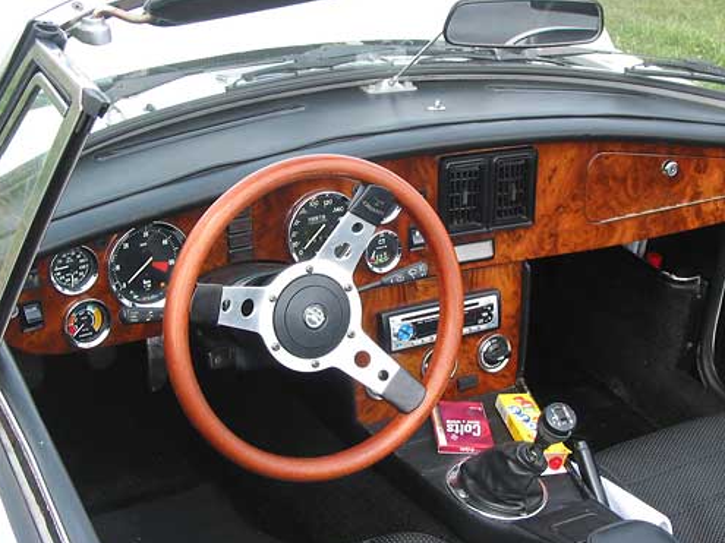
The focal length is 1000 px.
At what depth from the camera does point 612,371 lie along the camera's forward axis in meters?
3.64

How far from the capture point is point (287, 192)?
8.02 feet

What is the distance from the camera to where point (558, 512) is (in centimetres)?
248

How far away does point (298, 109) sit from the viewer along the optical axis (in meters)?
2.59

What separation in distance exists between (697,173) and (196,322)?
5.28 ft

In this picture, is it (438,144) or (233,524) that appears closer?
(438,144)

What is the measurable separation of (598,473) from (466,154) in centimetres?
90

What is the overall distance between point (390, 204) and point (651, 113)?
1050 mm

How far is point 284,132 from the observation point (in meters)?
2.45

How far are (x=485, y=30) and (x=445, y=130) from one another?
10.7 inches

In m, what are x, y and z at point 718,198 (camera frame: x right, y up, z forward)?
(1.08, 0.22, 2.99)

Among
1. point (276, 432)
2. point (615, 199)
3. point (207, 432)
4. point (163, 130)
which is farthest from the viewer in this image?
point (276, 432)

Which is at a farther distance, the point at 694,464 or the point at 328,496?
the point at 328,496

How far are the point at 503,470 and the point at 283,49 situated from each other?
1341mm

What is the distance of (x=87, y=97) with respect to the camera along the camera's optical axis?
1314 mm

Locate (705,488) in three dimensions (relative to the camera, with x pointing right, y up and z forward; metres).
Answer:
(0.88, -0.56, 2.55)

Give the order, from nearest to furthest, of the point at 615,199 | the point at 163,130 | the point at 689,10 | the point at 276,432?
the point at 163,130, the point at 615,199, the point at 276,432, the point at 689,10

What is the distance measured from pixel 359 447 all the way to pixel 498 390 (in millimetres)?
1058

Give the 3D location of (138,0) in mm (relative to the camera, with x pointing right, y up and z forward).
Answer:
(-397, 480, 1771)

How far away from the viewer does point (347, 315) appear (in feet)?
7.00

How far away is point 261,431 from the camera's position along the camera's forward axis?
3453mm

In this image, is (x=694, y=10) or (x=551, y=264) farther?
(x=694, y=10)

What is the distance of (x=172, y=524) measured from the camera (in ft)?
10.6
